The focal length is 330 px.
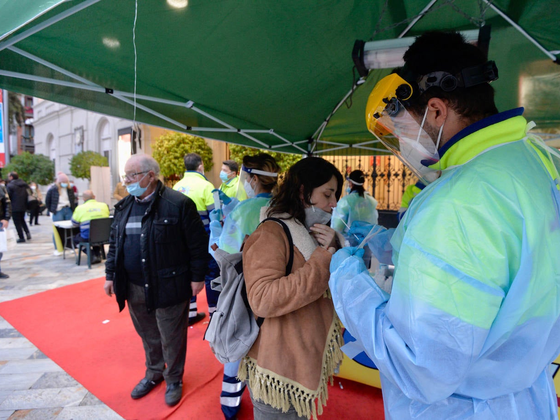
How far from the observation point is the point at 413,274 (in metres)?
0.78

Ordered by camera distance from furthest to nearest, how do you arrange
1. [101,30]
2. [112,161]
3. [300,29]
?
[112,161] → [300,29] → [101,30]

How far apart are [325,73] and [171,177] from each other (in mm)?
9286

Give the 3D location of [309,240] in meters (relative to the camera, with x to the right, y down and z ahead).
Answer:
(0.14, 0.15, 1.58)

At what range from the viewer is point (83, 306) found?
16.5 ft

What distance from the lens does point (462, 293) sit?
728 mm

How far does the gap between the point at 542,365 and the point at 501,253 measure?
15.7 inches

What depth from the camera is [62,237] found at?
27.2 ft

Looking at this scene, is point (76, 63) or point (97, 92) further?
point (97, 92)

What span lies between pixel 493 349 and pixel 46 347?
14.9 ft

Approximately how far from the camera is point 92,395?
2.91m

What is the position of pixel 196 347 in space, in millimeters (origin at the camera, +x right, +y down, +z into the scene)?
(-934, 1542, 3727)

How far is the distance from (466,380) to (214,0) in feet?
6.39

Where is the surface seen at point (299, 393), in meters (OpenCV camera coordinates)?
(0.09, 0.80, 1.45)

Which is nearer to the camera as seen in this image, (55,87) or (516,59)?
(55,87)

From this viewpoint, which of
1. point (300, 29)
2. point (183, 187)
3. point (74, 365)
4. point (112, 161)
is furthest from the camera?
point (112, 161)

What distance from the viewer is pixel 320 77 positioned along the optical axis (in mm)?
3013

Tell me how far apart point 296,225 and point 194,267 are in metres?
1.60

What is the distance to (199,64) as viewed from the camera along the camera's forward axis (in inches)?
92.8

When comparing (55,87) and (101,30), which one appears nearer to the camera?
(101,30)

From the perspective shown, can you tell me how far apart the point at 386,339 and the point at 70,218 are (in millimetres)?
9494

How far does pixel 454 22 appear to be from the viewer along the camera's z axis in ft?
8.23

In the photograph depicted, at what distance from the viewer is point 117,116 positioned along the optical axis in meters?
2.88
